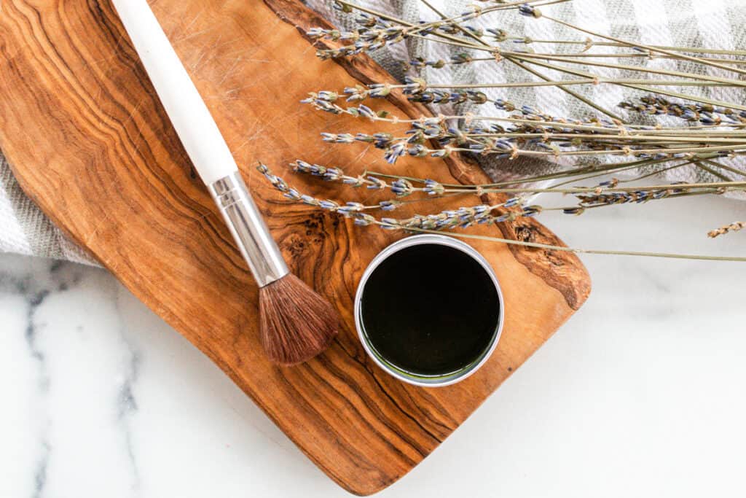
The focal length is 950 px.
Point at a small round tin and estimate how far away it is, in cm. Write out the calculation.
Location: (417, 375)
Endpoints: (423, 235), (432, 386)
Span in pixels = √((432 − 423)² + (386 − 235)²) = 151 px
Actual span ≈ 6.1 cm
Distance = focal length × actual span / span in pixels = 950 × 6.1 / 151 = 38.4 cm
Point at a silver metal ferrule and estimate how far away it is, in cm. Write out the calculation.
Location: (249, 229)
Endpoints: (222, 179), (275, 280)
Span in pixels = √((275 − 222)² + (280 − 179)²) = 114 px
Actual span ≈ 4.7 cm
Distance = focal length × actual span / span in pixels = 950 × 4.7 / 114 = 39.2 cm
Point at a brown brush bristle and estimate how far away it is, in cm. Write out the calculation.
Location: (293, 321)
Endpoints: (280, 278), (307, 359)
Span in pixels = √((307 − 280)² + (359 − 278)²) = 85 px
Actual span ≈ 3.5 cm
Distance = focal length × actual span / span in pixels = 950 × 3.5 / 85 = 39.1 cm
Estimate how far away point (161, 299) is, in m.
0.40
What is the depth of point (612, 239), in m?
0.46
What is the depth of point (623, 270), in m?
0.46
